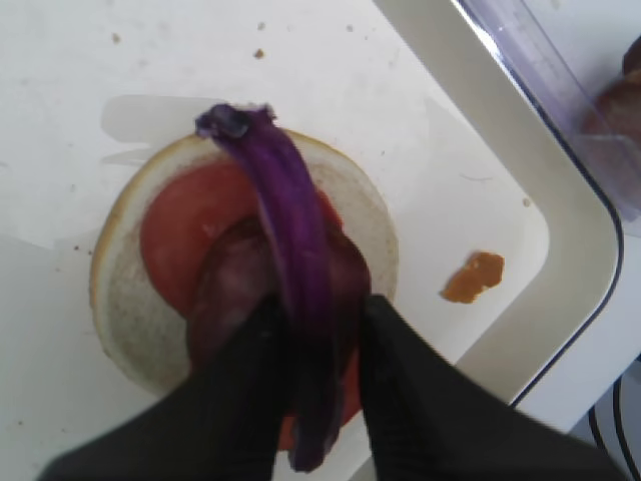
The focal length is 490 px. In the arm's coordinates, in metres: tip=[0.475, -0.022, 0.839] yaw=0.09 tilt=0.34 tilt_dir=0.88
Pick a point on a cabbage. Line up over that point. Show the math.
Cabbage: pixel (291, 251)
Spot straight below the gripper: (325, 330)
Offset right in the picture ≈ -0.011 m
Offset up in the picture ≈ 0.023 m
Picture right, in the arm's axes = (cos(yaw), sin(yaw)) = (cos(0.09), sin(0.09)) = (0.996, 0.090)
Picture up, in the arm's axes = (-sin(yaw), cos(yaw)) = (-0.090, 0.996)
Move = offset right × picture right + offset up × picture up = -0.011 × (0.996, 0.090) + 0.023 × (-0.090, 0.996) = (-0.013, 0.022) m
Goal = tip + move = (0.475, -0.022) + (-0.013, 0.022) = (0.462, 0.000) m
Distance to move = √((-0.013)² + 0.022²) = 0.026 m
Lined up before moving (within 0.02 m)? 0.026 ≥ 0.02, so no
